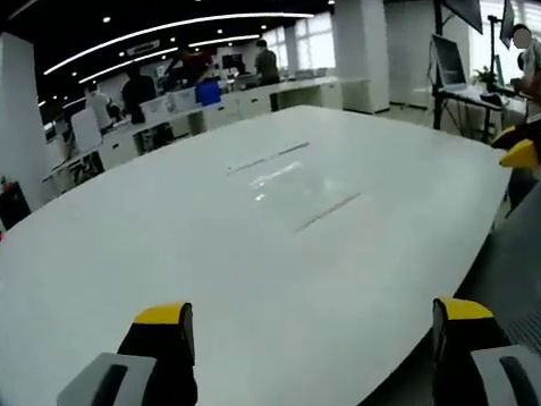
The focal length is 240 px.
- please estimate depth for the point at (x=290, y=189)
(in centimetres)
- ~51.5 centimetres.
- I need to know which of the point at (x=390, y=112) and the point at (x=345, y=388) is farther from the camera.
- The point at (x=390, y=112).
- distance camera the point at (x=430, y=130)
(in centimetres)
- ~72.5 centimetres.
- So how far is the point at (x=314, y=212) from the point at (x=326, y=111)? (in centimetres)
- ~89.7 centimetres.
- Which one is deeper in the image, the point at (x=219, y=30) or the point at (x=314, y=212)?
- The point at (x=219, y=30).
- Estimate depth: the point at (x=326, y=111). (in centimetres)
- ~115.5 centimetres.
